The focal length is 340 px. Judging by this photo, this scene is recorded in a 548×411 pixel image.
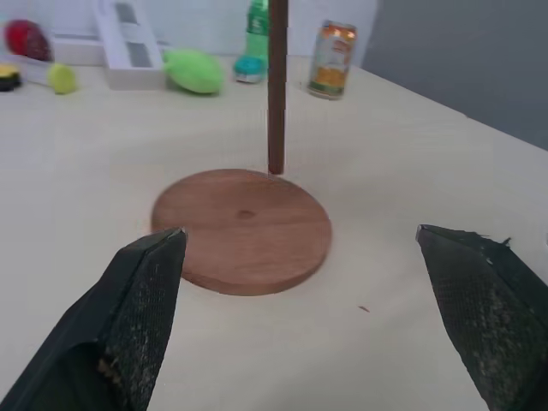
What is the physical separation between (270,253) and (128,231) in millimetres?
106

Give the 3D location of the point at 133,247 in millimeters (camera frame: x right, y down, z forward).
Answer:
(-33, 10, 78)

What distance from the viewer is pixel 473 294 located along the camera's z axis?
74 mm

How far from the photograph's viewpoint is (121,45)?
0.483 metres

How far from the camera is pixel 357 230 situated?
11.02 inches

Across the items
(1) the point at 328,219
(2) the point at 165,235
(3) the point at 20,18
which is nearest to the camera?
(2) the point at 165,235

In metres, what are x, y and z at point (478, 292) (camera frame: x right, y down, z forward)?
(0.044, 0.019, 0.073)

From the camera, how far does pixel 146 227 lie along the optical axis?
0.249 m

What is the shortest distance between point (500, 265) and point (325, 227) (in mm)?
191

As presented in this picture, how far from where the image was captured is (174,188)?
26.9cm

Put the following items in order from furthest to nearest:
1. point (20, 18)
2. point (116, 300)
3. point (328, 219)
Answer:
point (20, 18), point (328, 219), point (116, 300)

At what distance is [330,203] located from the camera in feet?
1.006

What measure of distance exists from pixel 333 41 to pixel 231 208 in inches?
14.49

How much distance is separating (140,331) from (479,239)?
78mm

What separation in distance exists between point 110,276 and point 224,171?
0.773ft

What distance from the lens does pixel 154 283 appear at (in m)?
0.076

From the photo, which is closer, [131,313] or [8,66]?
[131,313]

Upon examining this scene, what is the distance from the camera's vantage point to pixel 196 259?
21.1 cm

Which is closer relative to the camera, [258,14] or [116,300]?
[116,300]

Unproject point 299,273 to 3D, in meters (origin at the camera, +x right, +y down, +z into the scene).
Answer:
(0.016, 0.043, 0.218)

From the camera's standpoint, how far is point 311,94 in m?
0.565

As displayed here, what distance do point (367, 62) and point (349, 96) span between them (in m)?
0.350

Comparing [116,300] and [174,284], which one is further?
[174,284]
